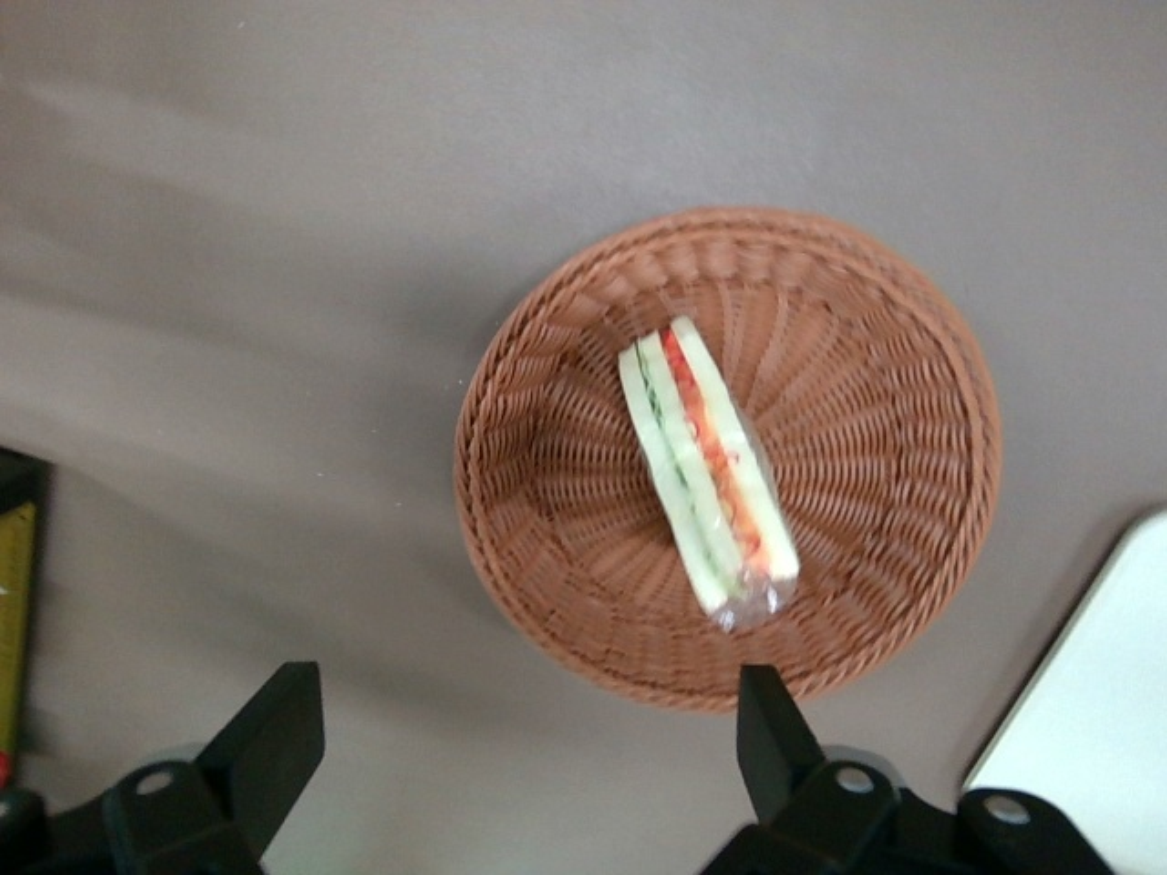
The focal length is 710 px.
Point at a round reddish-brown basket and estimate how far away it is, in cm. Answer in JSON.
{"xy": [547, 549], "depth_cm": 44.2}
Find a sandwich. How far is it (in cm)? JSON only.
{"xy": [708, 478], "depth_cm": 34.2}
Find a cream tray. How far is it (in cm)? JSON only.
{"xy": [1094, 731], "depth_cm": 48.5}
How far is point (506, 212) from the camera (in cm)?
39.7
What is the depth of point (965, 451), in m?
0.375
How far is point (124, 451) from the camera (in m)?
0.453
